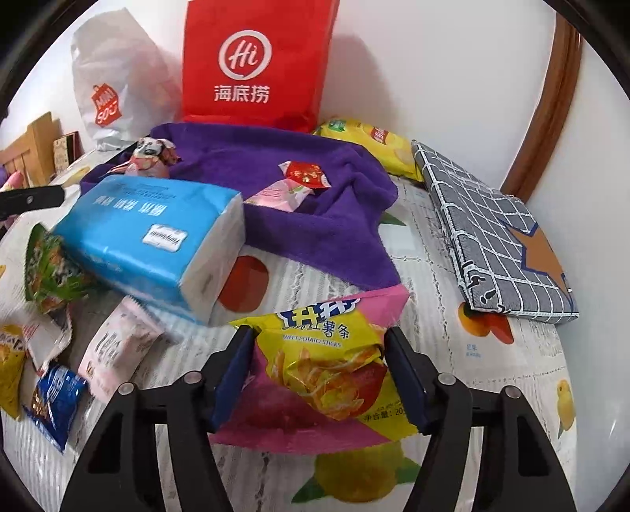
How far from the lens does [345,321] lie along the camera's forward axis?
104 mm

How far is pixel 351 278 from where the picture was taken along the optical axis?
190 mm

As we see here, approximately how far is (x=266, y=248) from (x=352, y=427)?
151 mm

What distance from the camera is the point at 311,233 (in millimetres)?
182

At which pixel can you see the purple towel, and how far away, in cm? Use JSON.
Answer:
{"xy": [315, 221], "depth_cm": 17.9}

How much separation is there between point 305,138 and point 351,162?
3.92 inches

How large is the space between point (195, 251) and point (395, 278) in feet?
0.493

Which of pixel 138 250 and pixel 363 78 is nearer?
pixel 138 250

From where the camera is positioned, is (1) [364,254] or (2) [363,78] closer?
(1) [364,254]

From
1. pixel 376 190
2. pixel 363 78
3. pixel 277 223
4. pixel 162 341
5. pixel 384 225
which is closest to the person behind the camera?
pixel 162 341

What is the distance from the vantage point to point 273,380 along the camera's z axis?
9.1 centimetres

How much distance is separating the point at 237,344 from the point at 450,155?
0.519m

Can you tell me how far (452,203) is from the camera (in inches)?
9.47

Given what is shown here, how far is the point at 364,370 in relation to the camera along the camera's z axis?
0.308 feet

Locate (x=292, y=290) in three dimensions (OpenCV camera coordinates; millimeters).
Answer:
(-20, 17, 179)

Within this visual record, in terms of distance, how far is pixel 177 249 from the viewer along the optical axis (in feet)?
0.372

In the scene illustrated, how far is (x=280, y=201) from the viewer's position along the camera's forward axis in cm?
19.0

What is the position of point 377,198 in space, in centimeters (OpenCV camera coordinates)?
(5.6, -6.8, 22.6)

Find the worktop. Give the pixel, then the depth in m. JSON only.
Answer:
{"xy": [486, 374], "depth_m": 0.151}
